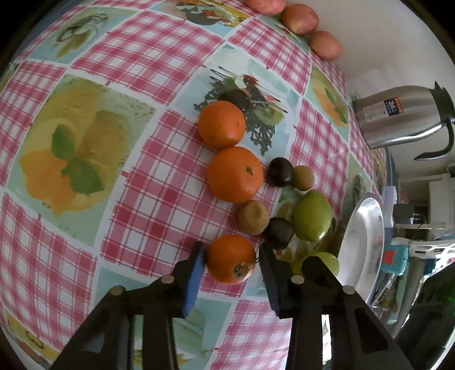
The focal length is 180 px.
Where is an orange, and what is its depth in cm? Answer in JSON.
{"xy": [230, 258], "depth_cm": 10.7}
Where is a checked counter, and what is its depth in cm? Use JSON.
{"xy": [142, 176], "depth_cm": 11.0}
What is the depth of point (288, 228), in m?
0.140
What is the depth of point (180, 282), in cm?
7.7
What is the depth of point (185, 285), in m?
0.075
